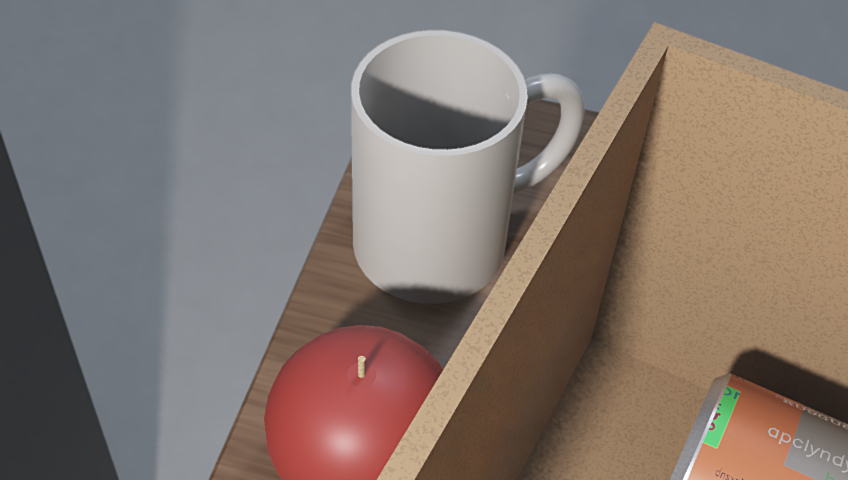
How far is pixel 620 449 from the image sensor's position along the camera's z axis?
484 mm

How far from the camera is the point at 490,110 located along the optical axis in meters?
0.513

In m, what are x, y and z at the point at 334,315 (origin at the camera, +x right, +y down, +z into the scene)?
(-0.038, 0.032, 0.522)

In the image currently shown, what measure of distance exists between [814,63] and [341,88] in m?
0.728

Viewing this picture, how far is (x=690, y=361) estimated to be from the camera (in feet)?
1.624

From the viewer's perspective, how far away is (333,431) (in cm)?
41.9

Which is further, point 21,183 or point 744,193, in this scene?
point 21,183

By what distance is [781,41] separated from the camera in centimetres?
190.4

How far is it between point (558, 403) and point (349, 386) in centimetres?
10.9

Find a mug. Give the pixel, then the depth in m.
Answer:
(451, 196), 0.472 m

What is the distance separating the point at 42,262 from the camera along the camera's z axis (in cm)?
88.4

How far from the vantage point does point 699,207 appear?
43.0 cm

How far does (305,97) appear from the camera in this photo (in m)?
1.788

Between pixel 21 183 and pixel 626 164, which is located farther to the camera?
pixel 21 183

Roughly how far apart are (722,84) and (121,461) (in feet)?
3.807

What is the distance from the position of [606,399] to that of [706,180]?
0.119 m

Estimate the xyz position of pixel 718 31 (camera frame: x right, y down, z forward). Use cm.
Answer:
(46.2, -32.7, 191.3)

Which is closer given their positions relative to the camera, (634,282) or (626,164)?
(626,164)
